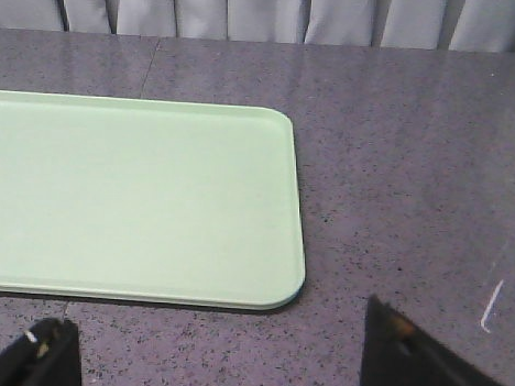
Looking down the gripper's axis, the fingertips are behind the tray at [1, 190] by 33.3 cm.
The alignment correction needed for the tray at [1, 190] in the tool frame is 17.8 cm to the left and 7.8 cm down.
